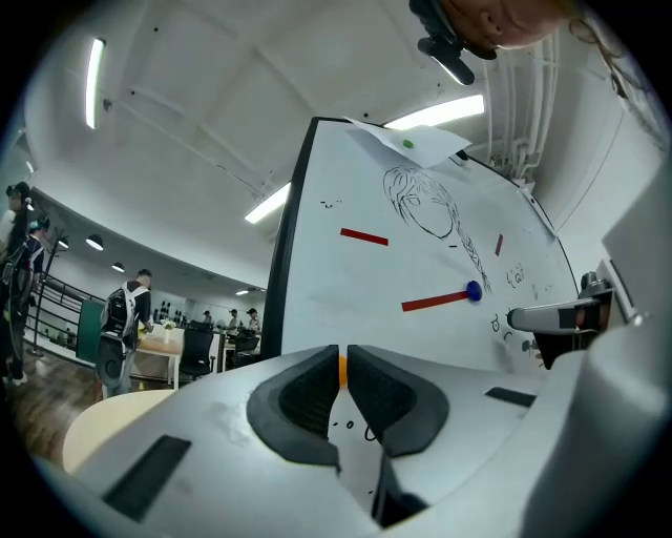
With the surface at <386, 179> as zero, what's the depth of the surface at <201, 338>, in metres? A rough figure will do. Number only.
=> 1.8
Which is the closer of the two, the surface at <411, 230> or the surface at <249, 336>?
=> surface at <411, 230>
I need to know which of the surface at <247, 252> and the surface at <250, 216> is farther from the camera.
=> surface at <247, 252>
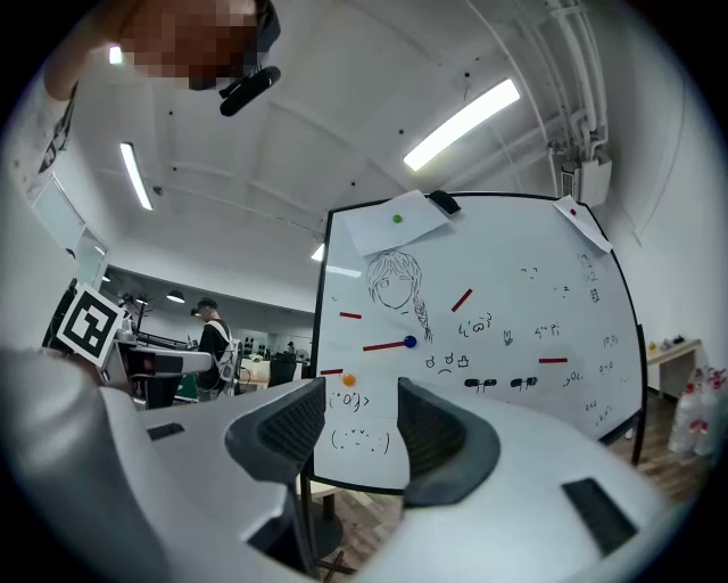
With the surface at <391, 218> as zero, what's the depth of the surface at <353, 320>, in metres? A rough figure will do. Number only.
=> -0.1
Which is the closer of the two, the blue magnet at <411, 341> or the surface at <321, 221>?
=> blue magnet at <411, 341>
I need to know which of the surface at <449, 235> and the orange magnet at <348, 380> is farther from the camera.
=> surface at <449, 235>
